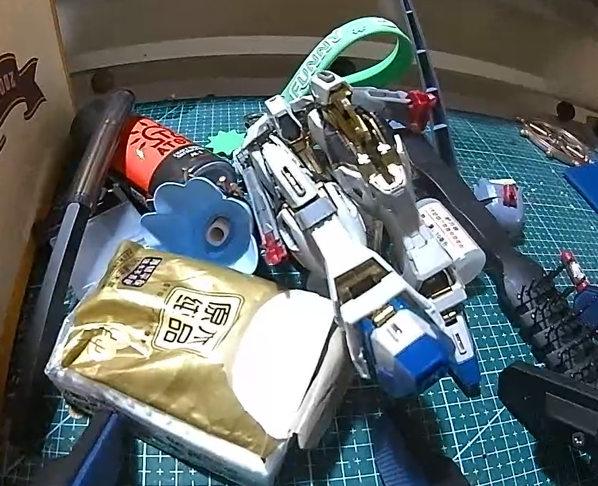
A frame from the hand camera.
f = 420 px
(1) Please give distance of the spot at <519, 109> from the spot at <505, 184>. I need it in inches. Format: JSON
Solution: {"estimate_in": 7.3}
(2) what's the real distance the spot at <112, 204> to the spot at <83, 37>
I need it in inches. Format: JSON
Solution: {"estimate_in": 7.7}
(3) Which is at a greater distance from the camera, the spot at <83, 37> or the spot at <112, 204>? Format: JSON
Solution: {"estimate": "spot at <83, 37>"}
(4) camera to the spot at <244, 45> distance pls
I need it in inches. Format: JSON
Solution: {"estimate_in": 11.2}
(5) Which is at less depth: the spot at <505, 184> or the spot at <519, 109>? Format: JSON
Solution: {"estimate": "spot at <505, 184>"}
